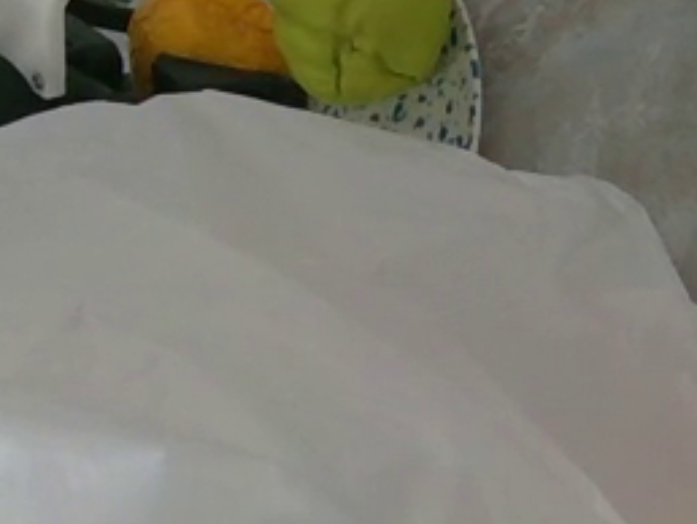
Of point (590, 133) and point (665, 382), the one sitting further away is point (590, 133).
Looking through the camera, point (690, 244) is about 32.2 cm away.
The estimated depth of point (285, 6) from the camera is 38.3 cm.
